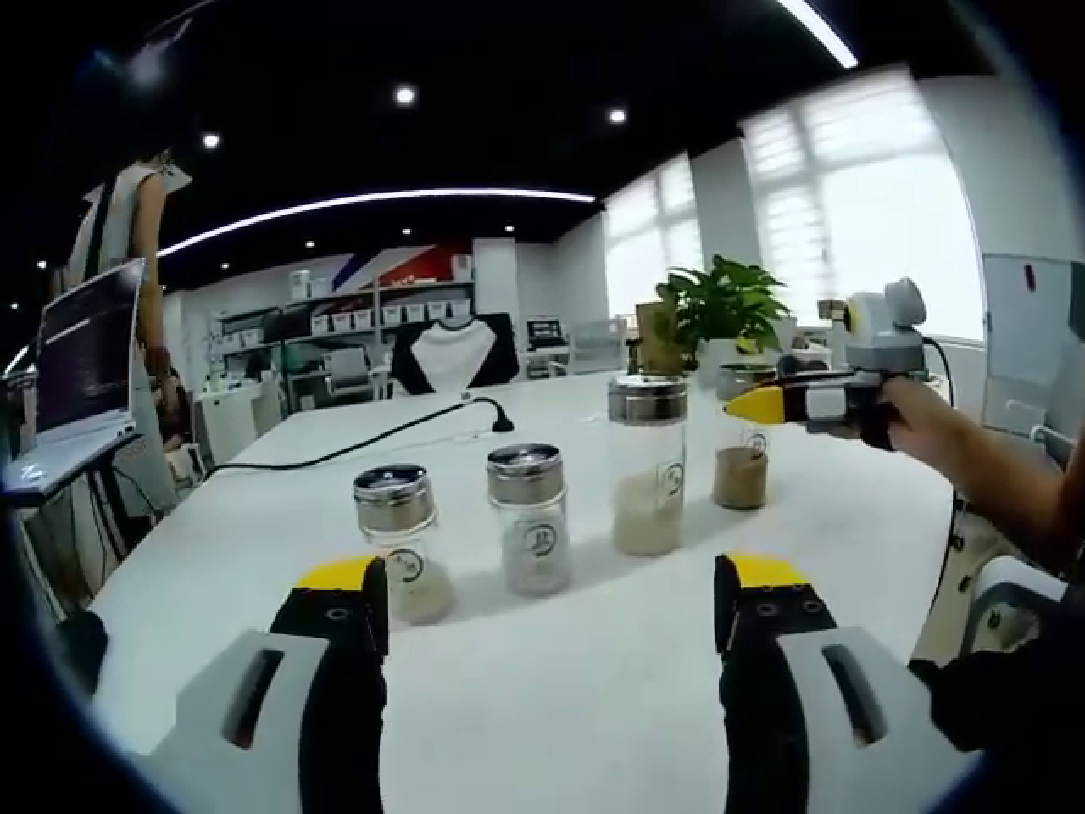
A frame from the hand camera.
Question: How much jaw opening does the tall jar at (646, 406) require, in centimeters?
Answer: 5.0cm

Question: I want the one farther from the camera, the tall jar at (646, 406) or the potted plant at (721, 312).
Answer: the potted plant

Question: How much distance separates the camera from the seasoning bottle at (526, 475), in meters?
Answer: 0.190m

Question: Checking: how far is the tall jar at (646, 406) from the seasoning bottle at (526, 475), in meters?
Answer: 0.086m

